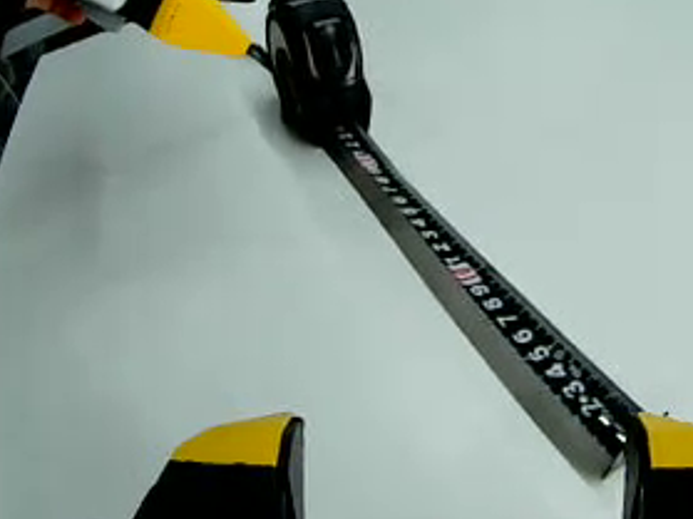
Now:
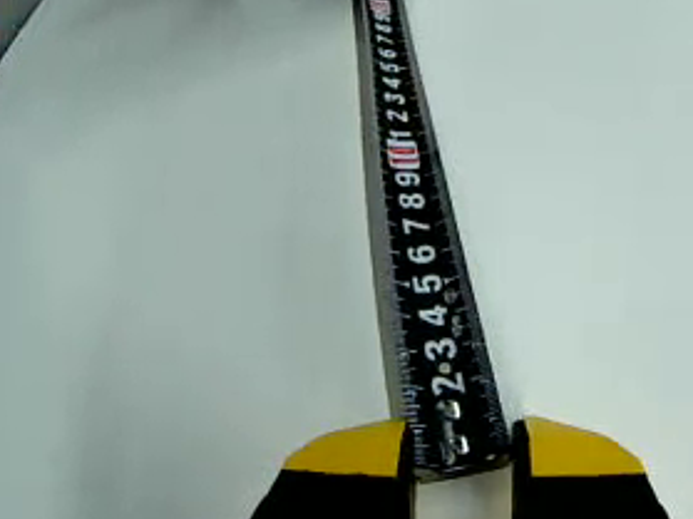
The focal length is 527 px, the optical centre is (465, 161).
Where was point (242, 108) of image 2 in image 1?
[288, 264]
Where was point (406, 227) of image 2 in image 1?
[501, 323]
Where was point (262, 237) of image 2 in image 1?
[374, 359]
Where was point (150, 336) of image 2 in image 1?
[321, 470]
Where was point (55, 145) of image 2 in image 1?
[102, 336]
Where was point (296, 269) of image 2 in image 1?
[418, 373]
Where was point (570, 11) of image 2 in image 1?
[505, 124]
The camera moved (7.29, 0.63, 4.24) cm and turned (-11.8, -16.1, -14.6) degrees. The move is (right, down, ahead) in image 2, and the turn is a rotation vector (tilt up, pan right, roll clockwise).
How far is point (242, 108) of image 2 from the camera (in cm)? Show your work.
Match in image 1: (288, 264)
Lens distortion: too large to triangulate
Estimated depth ≈ 19.8 cm
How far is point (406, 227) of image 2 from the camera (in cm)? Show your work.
Match in image 1: (501, 323)
Lens distortion: small
Corrected for the turn = (501, 323) rotated by (11.8, 16.1, 14.6) degrees = (621, 238)
Disparity in x = 621 - 406 = 215 px
Pixels from centre = 621 - 465 = 156 px
Depth = (focal length * move right - pixels from centre * move ahead) / disparity = (527 * 7.29 - 156 * 4.24) / 215 = (3841.83 - 661.44) / 215 = 3180.39 / 215 = 14.8 cm
